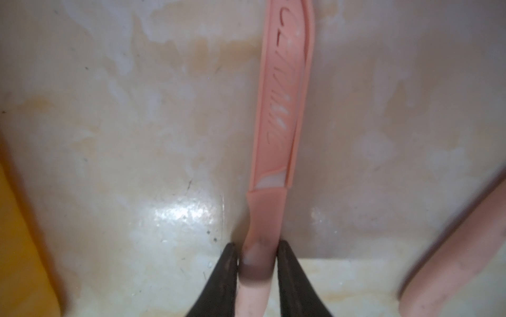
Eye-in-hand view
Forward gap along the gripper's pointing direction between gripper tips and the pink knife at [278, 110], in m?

0.013 metres

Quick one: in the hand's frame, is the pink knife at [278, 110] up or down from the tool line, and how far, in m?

up: 0.070 metres

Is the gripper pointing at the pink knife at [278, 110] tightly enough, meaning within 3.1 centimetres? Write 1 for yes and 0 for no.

0

